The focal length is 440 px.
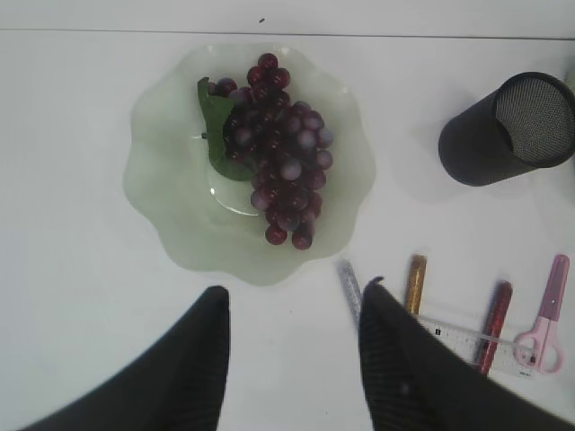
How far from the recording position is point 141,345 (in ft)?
1.325

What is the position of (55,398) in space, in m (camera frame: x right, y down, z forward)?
(-0.203, 0.173, 0.390)

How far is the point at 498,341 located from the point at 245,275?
0.257m

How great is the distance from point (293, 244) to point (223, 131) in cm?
11.7

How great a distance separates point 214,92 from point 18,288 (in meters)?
0.249

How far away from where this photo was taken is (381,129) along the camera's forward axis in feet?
1.512

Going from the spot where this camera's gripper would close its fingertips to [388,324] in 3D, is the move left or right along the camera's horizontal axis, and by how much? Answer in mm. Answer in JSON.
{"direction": "right", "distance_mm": 19}

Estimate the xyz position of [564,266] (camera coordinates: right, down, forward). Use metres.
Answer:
(0.284, 0.067, 0.458)

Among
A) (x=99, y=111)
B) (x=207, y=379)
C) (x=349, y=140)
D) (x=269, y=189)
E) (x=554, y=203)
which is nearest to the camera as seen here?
(x=207, y=379)

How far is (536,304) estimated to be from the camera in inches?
17.85

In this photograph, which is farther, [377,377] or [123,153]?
[123,153]

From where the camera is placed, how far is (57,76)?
0.433 meters

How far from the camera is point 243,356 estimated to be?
0.412 meters

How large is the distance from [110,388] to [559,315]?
0.491m

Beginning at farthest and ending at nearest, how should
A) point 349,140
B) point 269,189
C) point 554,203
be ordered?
point 554,203
point 349,140
point 269,189

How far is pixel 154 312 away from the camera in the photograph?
1.345ft

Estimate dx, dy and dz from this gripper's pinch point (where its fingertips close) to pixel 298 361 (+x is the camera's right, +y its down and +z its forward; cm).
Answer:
(0.8, 11.9, 29.6)

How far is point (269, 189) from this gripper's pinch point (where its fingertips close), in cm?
24.1

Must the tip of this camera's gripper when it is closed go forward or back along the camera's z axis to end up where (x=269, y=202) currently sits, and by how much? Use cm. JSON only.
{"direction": "forward", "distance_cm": 23.9}

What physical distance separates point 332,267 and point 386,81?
20.4 cm

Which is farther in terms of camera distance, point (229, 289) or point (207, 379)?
point (229, 289)

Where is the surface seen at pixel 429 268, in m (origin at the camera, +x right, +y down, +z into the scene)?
(0.143, 0.068, 0.445)

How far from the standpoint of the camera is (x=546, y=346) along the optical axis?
17.52 inches

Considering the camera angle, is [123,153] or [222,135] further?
[123,153]

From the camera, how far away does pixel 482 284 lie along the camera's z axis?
17.69 inches

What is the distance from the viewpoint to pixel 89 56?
17.28 inches

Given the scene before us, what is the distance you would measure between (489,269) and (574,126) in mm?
157
